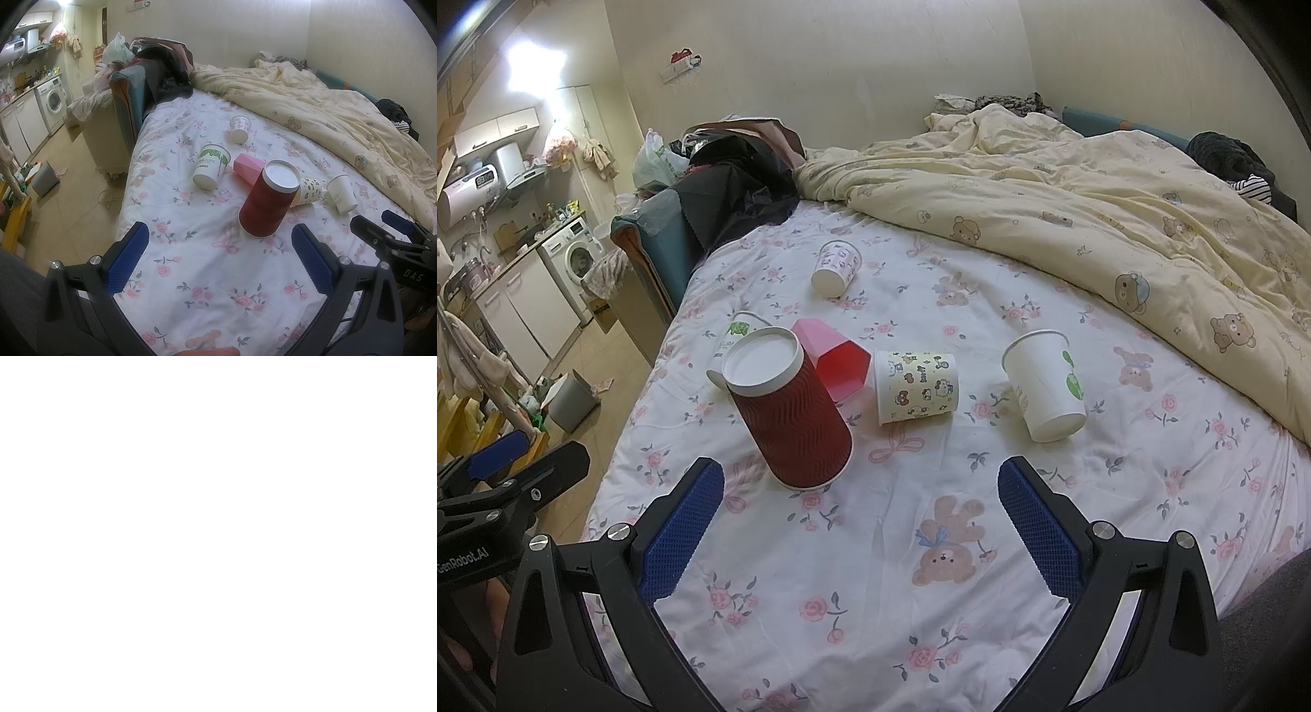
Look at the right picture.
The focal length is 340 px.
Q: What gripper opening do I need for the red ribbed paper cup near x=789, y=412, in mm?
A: Approx. 67 mm
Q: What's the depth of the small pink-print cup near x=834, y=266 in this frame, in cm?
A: Approx. 47.0 cm
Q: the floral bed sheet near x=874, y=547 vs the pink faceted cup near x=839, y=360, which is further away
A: The pink faceted cup
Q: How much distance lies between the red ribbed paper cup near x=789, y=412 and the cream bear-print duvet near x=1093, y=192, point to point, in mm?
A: Approx. 705 mm
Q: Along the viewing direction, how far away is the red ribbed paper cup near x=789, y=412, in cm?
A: Approx. 22.6 cm
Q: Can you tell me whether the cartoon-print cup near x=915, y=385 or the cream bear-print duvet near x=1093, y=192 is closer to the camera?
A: The cartoon-print cup
